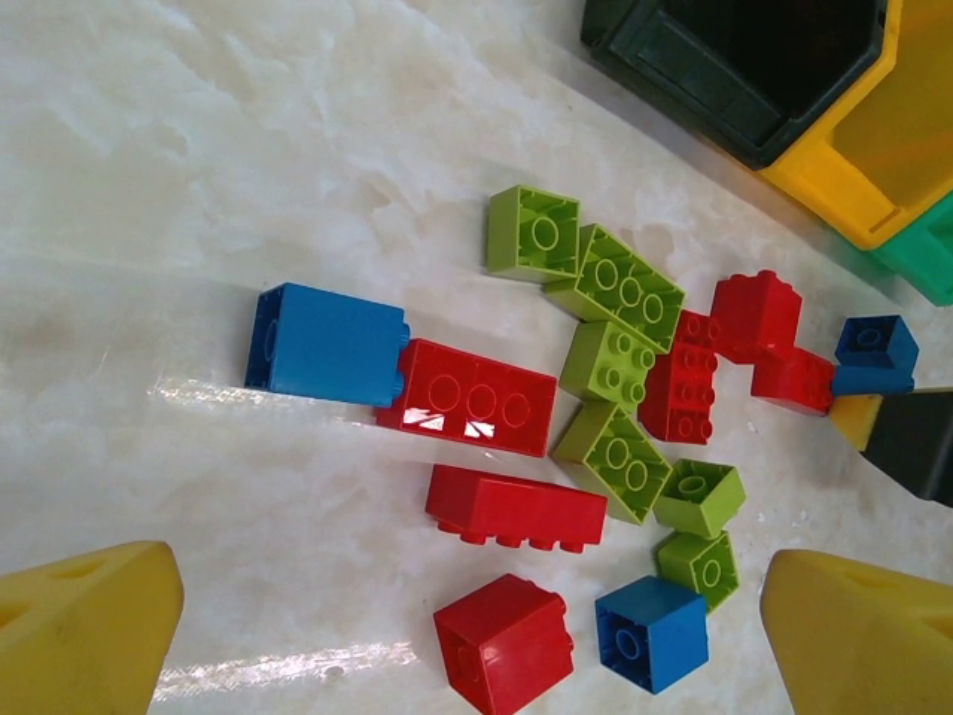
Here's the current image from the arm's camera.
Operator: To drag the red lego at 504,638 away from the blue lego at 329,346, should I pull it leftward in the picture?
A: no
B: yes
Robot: A
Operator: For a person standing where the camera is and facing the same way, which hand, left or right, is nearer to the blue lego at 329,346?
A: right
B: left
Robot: B
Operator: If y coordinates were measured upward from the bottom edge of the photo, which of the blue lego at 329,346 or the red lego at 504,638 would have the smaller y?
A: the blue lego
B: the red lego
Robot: B
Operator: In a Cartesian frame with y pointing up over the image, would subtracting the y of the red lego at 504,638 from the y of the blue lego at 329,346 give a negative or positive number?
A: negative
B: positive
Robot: B
